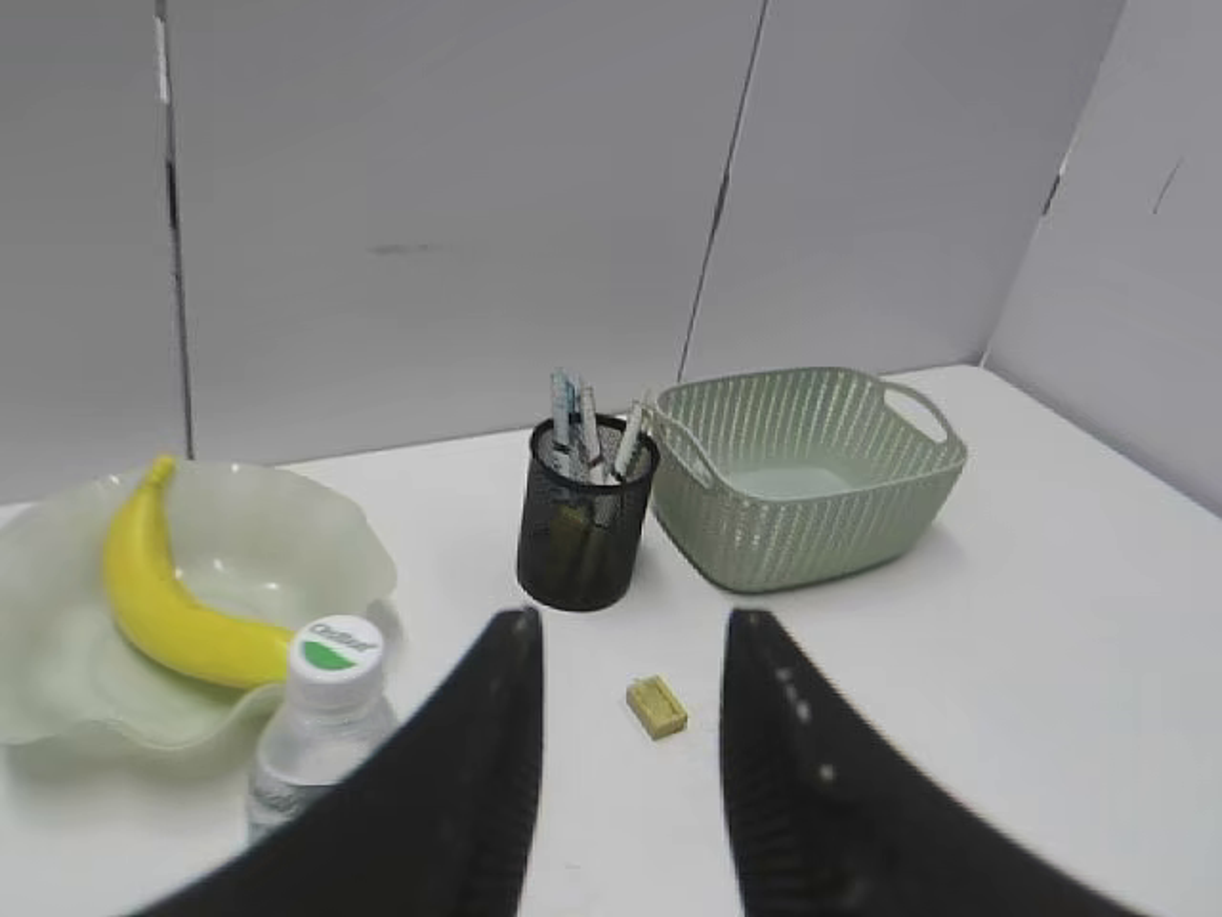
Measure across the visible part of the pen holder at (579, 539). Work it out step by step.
Real size ≈ 7.2 cm
Opposite edges: (525, 510), (640, 527)
Size in the image = √((640 − 525)² + (527 − 510)²) = 116 px
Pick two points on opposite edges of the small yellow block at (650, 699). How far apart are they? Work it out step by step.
Real size ≈ 3.5 cm
Opposite edges: (636, 680), (674, 732)
Size in the image = √((674 − 636)² + (732 − 680)²) = 64 px
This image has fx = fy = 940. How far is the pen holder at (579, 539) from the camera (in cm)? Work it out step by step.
Depth = focal length × real size / size in the image = 940 × 7.2 / 116 = 58.3 cm
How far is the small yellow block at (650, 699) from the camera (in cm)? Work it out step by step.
Depth = focal length × real size / size in the image = 940 × 3.5 / 64 = 51.4 cm
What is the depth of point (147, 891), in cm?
40.4
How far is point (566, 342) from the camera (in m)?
0.738
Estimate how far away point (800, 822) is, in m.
0.078
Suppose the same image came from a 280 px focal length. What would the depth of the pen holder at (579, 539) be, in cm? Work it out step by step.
Depth = focal length × real size / size in the image = 280 × 7.2 / 116 = 17.4 cm
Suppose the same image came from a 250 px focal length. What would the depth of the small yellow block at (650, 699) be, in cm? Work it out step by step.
Depth = focal length × real size / size in the image = 250 × 3.5 / 64 = 13.7 cm
